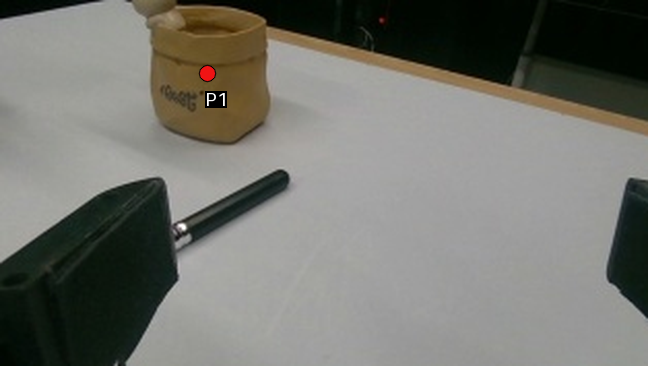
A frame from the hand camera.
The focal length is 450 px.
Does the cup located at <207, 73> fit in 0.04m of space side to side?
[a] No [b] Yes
a
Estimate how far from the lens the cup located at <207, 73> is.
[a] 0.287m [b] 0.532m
a
